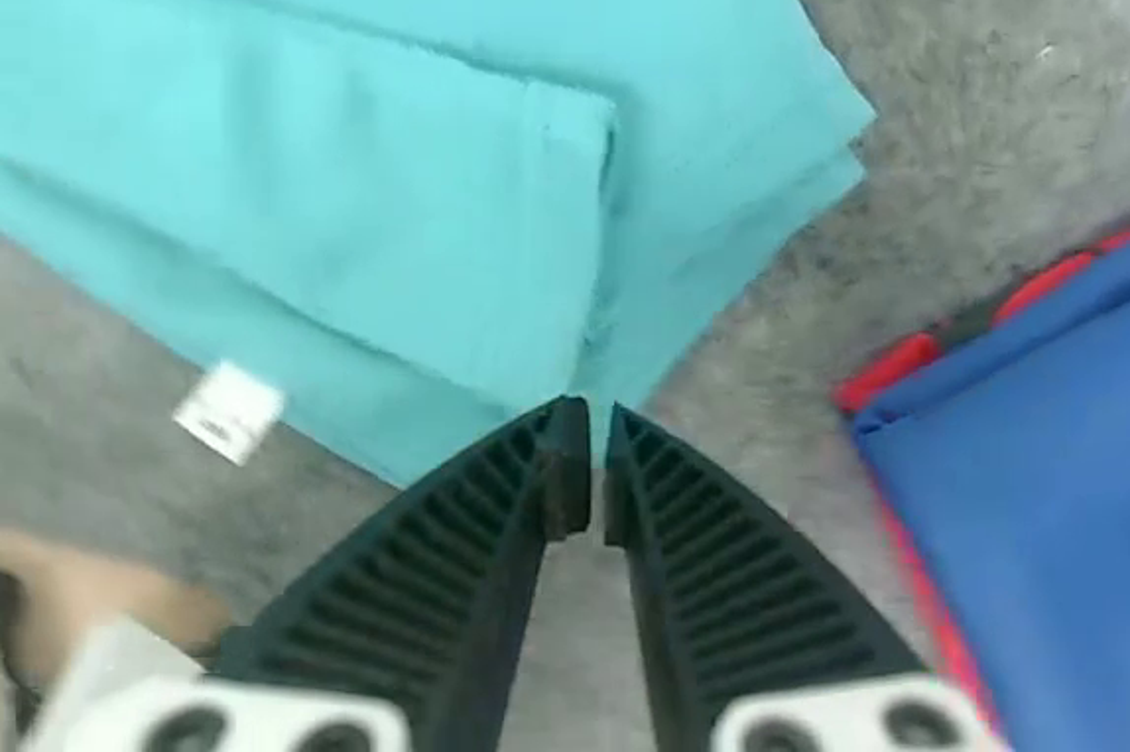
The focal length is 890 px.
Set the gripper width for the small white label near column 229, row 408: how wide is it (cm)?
1.7 cm or so.
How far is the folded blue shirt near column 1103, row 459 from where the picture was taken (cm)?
Roughly 20.5 cm.
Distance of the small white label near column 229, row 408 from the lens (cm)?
The camera is 18.2 cm from the small white label near column 229, row 408.
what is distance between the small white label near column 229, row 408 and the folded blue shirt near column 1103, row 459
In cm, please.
I'd say 19.2 cm.
